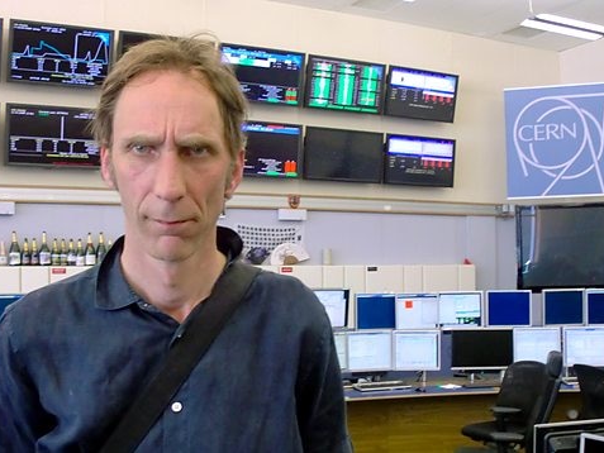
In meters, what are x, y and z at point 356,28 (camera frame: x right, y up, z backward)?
(0.55, 1.99, -7.18)

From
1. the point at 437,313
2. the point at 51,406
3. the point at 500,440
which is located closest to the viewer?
the point at 51,406

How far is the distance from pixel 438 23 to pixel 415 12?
0.44 meters

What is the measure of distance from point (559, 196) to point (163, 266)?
21.9 feet

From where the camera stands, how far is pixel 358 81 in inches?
270

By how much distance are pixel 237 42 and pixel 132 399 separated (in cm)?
589

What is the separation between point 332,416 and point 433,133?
21.4ft

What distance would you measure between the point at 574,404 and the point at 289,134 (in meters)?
3.35

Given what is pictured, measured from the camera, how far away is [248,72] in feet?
20.9

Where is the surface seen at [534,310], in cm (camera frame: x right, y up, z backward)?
(218, -79, -668)

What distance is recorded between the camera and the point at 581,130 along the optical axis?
23.3 ft

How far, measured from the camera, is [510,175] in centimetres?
730

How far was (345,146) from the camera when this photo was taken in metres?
6.79

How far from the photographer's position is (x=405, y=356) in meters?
5.51

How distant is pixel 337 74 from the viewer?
6766 millimetres

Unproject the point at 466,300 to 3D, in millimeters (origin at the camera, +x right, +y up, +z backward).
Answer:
(1331, -599, -5782)

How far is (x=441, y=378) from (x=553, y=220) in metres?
2.07

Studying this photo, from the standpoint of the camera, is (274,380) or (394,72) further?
(394,72)

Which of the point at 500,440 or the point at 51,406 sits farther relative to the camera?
the point at 500,440

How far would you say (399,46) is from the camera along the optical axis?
24.2 ft

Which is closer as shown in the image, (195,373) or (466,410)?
(195,373)

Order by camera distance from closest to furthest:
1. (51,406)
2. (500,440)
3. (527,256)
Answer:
(51,406)
(500,440)
(527,256)

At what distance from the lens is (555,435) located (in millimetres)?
2830
